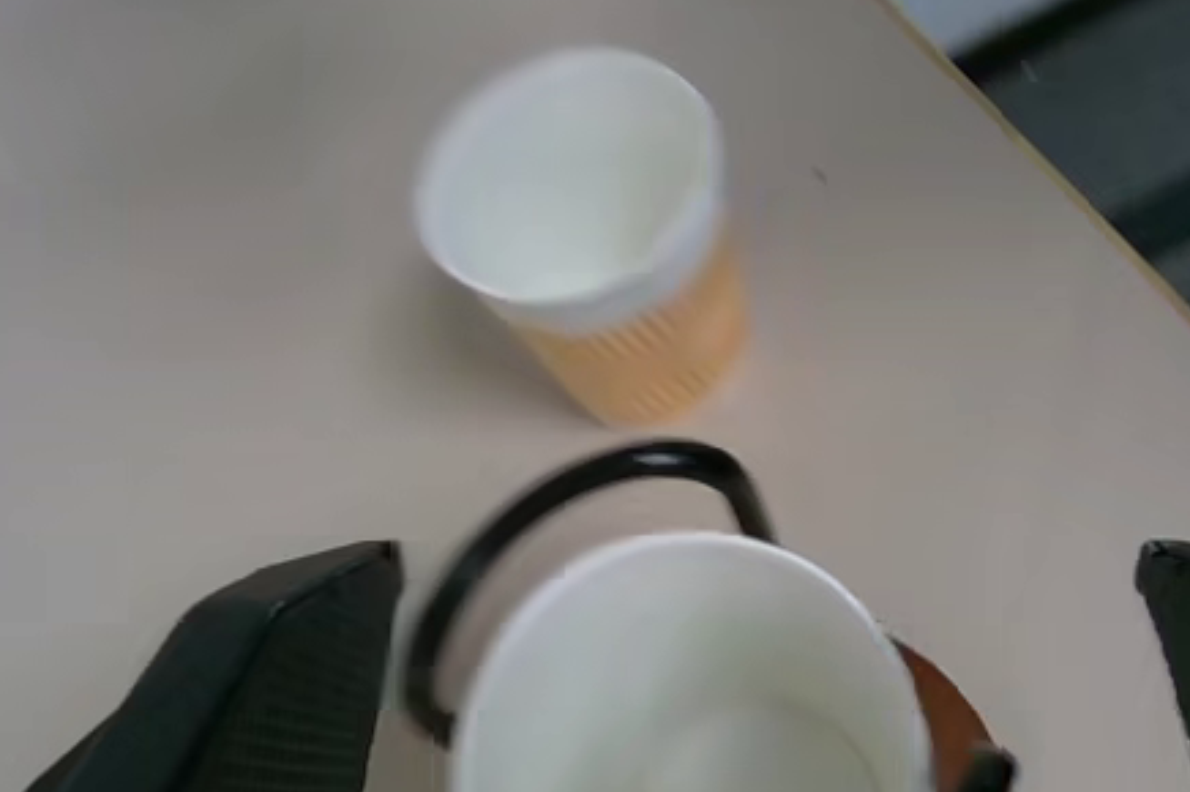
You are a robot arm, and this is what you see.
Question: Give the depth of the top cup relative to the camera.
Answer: About 26.3 centimeters from the camera.

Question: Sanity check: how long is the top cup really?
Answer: I'd put the top cup at 9.5 centimeters.

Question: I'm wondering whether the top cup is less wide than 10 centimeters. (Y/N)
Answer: Y

